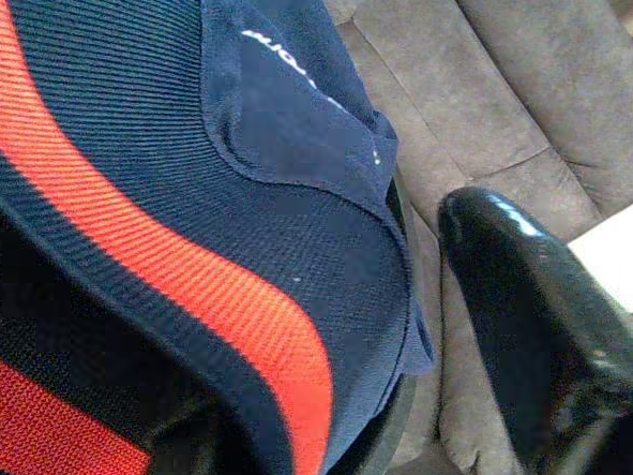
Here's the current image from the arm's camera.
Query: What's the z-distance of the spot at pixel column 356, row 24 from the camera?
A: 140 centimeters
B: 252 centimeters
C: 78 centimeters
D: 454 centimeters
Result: C
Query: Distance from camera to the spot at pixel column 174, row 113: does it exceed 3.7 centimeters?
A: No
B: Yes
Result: B
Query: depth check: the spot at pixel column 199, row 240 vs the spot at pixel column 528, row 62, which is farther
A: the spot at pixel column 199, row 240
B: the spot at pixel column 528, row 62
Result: B
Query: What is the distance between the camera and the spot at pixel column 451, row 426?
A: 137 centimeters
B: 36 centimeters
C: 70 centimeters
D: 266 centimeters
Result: C
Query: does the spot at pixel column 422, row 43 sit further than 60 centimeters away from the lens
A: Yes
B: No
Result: A
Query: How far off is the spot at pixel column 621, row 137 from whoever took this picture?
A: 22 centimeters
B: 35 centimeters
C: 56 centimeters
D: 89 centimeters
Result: D
